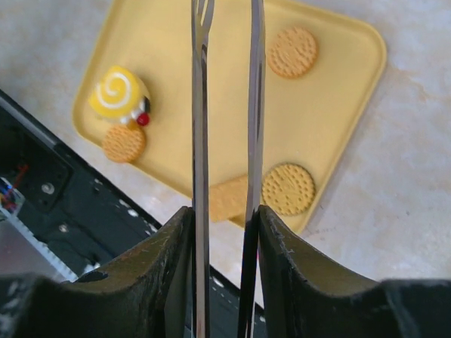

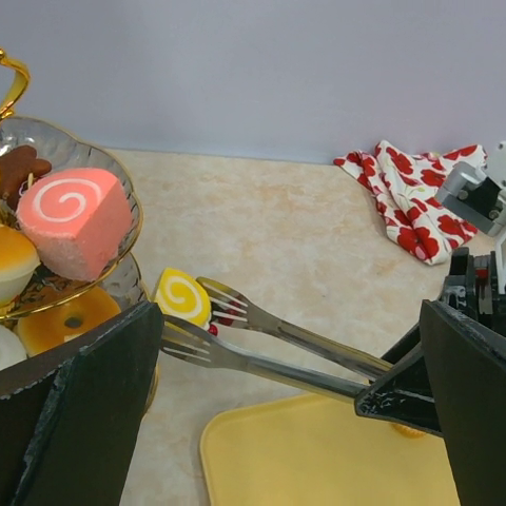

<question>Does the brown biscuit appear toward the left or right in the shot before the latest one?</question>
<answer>Right</answer>
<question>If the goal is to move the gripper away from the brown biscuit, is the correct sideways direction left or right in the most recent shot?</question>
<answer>Right</answer>
